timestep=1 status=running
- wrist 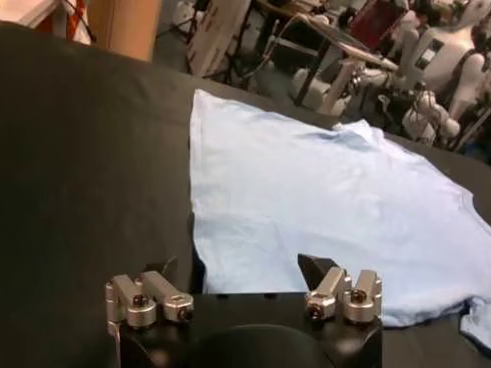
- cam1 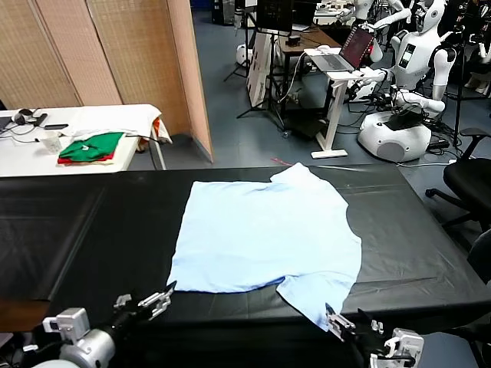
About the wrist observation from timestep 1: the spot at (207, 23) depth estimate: 274 centimeters
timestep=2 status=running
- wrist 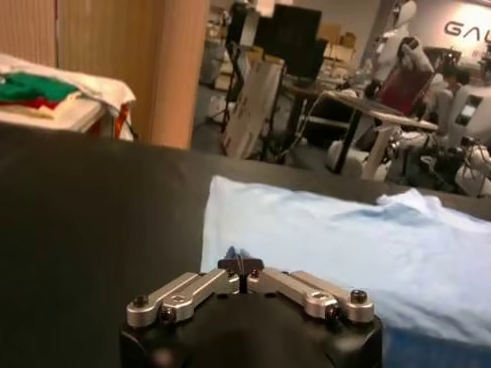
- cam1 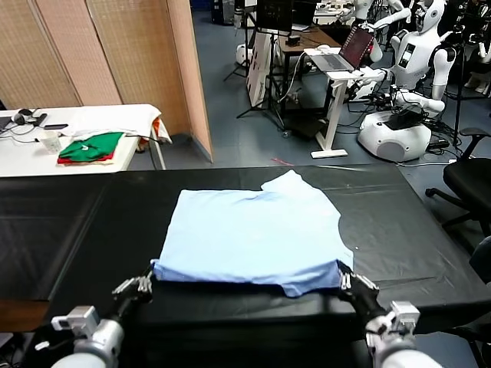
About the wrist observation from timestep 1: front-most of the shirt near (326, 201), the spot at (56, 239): the spot at (56, 239)
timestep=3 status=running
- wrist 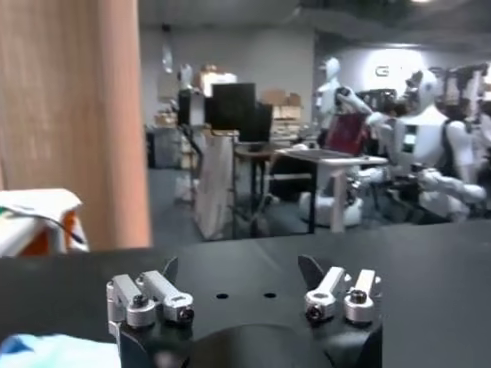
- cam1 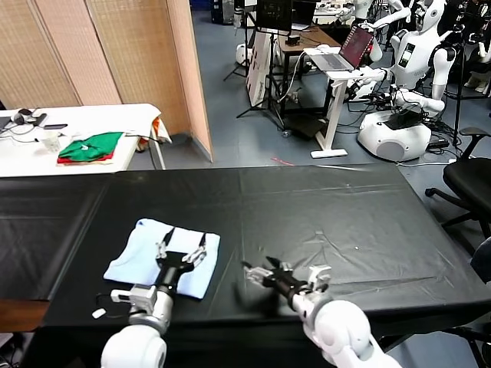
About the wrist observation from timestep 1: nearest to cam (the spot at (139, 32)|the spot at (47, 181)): the spot at (47, 181)
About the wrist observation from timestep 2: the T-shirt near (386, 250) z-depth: 46 centimeters
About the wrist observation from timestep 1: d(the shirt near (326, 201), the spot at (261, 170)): 10 centimeters
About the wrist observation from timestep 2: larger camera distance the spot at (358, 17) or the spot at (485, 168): the spot at (358, 17)
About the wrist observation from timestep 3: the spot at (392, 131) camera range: 209 centimeters
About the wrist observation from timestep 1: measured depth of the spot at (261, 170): 47 centimeters
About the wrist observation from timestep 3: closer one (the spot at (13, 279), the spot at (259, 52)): the spot at (13, 279)
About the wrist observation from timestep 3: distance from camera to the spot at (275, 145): 284 centimeters
